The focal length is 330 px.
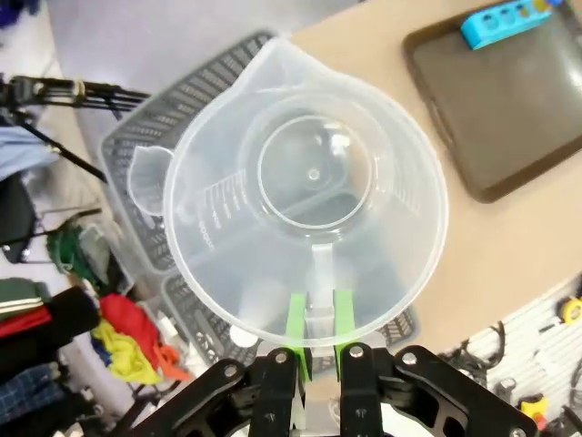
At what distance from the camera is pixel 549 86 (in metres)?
0.411

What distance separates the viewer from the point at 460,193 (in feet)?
1.574

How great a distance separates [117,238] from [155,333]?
544 mm

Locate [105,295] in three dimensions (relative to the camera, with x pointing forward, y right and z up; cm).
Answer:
(155.7, -101.8, -38.4)

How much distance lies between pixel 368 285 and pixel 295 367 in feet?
0.175

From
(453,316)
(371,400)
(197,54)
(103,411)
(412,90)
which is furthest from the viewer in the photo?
(103,411)

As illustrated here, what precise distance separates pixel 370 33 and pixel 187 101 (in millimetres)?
304

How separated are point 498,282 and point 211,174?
54.6 centimetres

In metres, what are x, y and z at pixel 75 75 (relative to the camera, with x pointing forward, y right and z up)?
(1.514, -1.297, 0.884)

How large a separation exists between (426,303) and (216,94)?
1.592 feet

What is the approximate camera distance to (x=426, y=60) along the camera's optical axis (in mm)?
445

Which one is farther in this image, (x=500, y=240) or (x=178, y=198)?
(x=500, y=240)

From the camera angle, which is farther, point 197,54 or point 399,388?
point 197,54

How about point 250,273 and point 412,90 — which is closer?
point 250,273

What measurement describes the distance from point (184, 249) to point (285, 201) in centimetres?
9.4

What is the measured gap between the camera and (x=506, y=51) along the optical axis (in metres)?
0.415

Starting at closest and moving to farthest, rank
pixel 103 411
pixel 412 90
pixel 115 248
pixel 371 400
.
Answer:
1. pixel 371 400
2. pixel 412 90
3. pixel 115 248
4. pixel 103 411

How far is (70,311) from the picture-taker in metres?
1.145

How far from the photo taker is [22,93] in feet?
2.128

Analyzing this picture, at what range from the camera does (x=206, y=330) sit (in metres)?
0.490

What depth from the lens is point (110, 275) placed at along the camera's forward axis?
5.170 feet

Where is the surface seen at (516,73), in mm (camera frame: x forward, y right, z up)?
(419, 372, 251)

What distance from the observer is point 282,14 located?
1.300m
